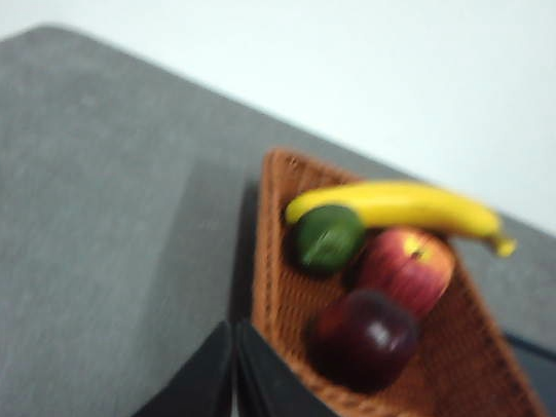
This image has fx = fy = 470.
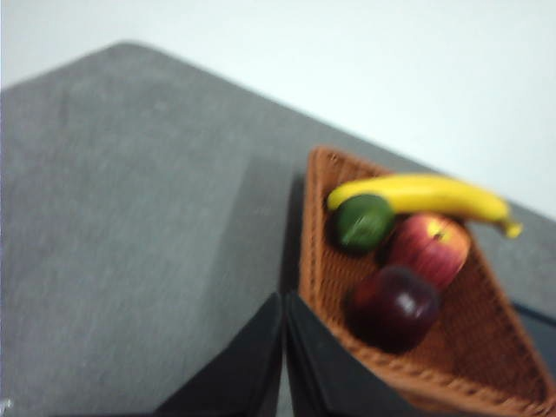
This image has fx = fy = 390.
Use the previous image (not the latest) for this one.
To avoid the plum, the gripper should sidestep left.
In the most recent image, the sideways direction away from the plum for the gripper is left.
